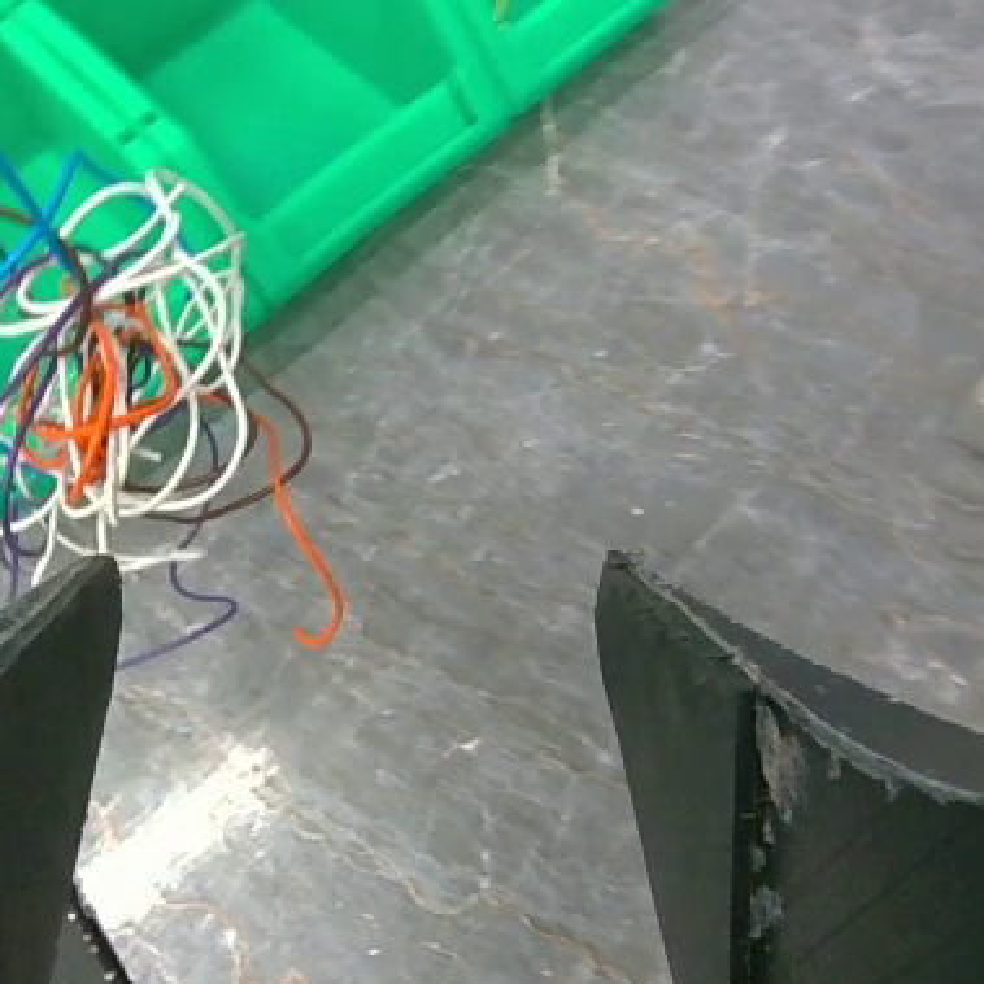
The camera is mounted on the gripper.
Q: How far does the hand have to reach forward to get level with the green tray at pixel (245, 14)?
A: 374 millimeters
Q: Which way to the green tray at pixel (245, 14) from the tool tip, left or right?
A: left
